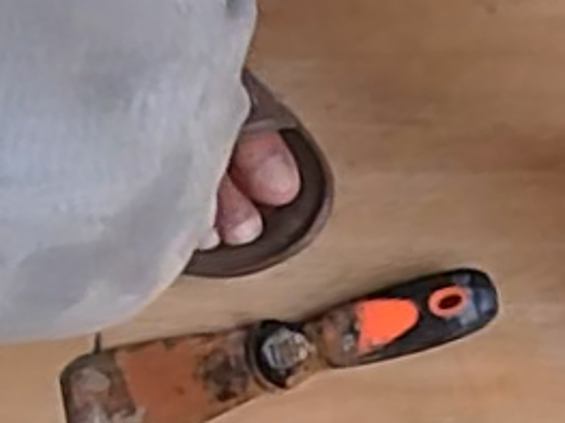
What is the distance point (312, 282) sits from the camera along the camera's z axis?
57.9cm

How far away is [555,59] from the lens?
594 millimetres

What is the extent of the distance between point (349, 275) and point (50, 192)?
0.399m

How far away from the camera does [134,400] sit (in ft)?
1.900

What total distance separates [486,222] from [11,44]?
16.83 inches

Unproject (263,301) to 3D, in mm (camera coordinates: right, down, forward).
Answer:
(-9, 42, 578)

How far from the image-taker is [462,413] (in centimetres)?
56.3

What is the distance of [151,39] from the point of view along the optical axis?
193 millimetres

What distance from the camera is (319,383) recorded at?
574mm

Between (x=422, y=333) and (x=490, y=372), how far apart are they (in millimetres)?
41

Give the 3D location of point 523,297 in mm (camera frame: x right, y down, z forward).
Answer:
(114, 41, 573)

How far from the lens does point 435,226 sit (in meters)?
0.583

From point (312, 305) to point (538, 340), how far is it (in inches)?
4.20

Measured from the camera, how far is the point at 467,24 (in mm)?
606

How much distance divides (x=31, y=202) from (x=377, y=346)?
0.383 m

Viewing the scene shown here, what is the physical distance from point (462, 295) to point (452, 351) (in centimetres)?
3.3

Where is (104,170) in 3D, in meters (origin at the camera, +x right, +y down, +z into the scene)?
(-0.028, -0.006, 0.195)

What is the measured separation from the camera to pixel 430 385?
56.8 cm
